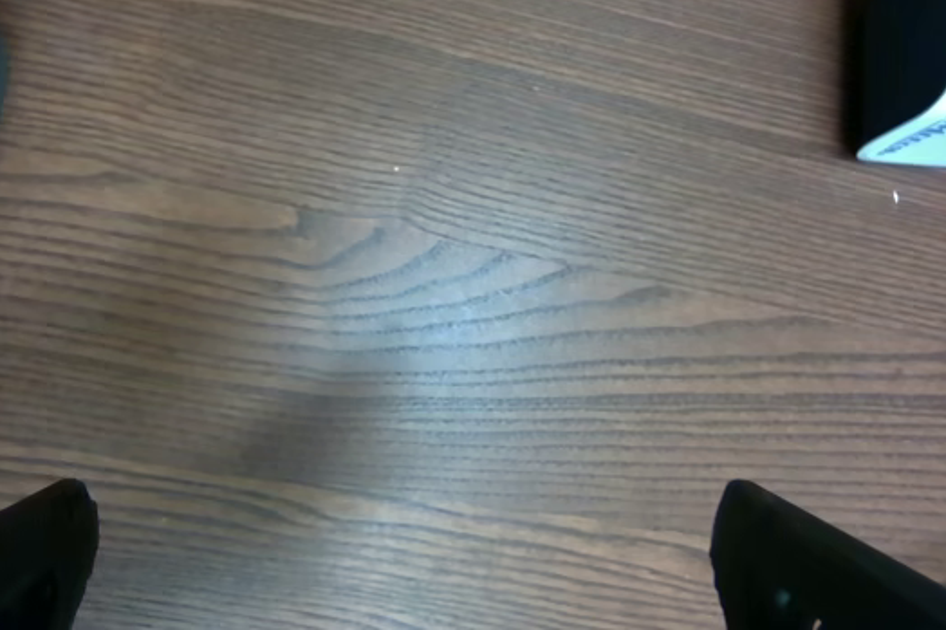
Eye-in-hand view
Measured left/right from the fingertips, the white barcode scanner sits 24 cm right.
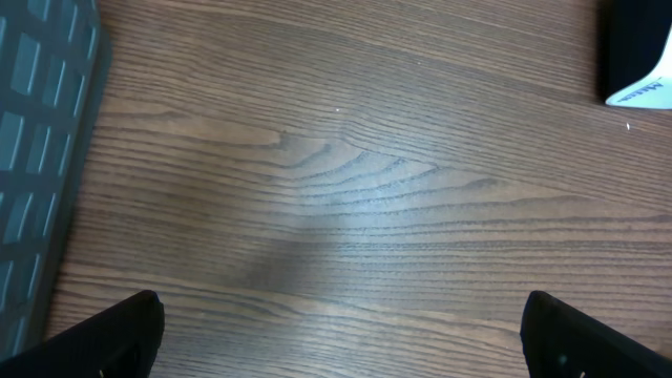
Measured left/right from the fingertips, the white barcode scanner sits 24 cm right.
